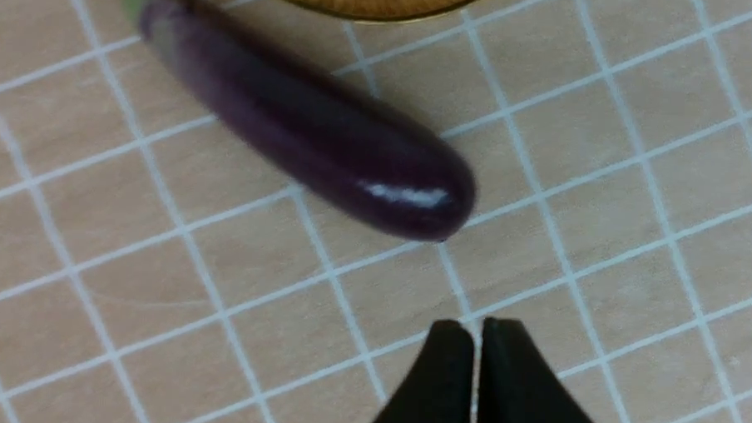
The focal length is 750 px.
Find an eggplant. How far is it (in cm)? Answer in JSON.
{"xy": [348, 146], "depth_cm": 27.3}
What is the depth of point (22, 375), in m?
0.309
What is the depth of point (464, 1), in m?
0.280
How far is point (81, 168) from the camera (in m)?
0.302
